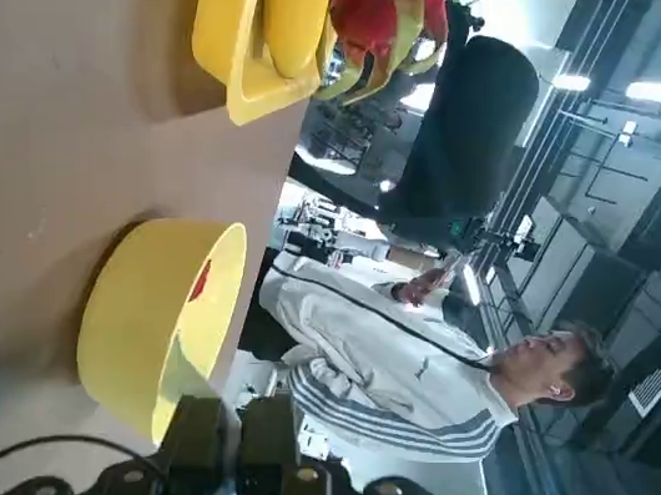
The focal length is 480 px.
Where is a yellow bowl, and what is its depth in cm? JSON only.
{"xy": [140, 308], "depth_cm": 19.9}
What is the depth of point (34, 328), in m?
0.18
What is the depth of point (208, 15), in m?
0.21
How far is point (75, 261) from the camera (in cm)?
19.5
